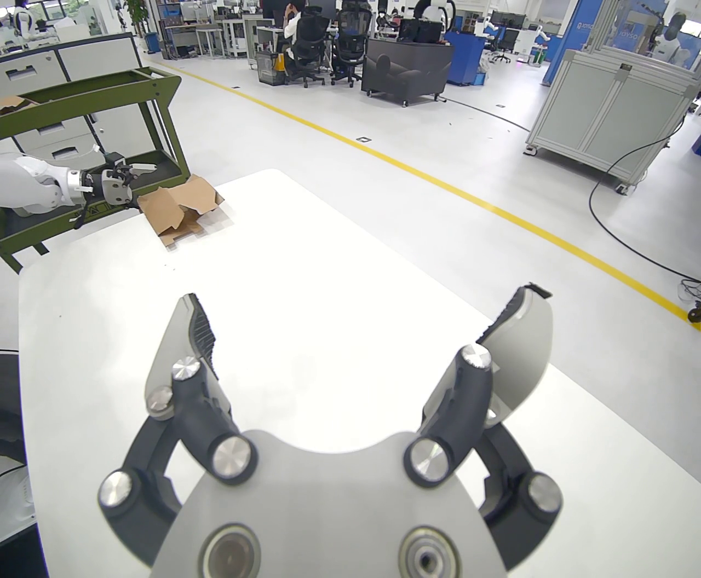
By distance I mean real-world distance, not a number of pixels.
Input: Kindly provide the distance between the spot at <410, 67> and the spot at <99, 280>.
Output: around 364.1cm
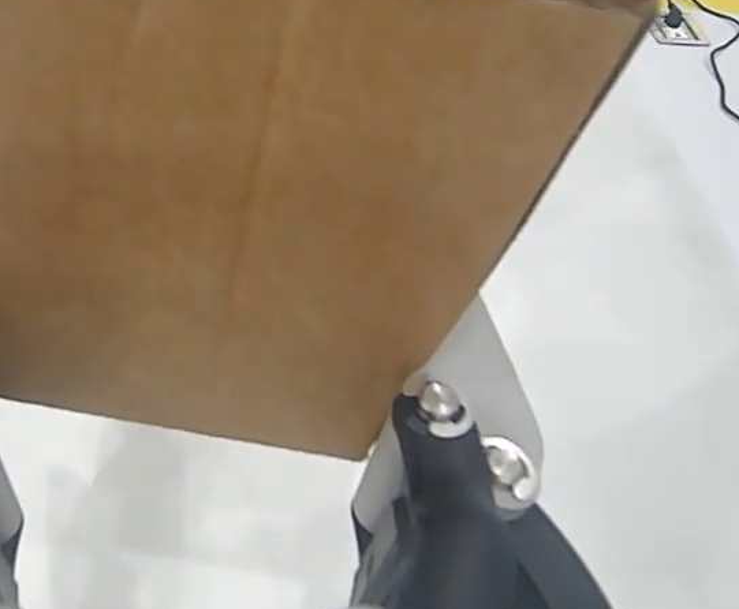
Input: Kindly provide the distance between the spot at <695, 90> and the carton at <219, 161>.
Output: around 164.0cm
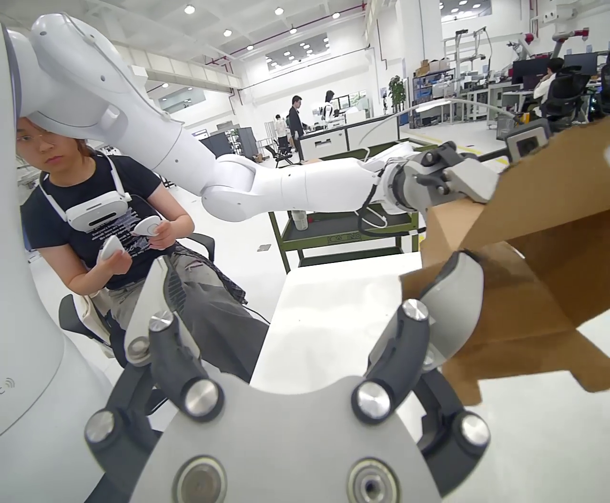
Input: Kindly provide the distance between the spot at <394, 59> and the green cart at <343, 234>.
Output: around 623.1cm
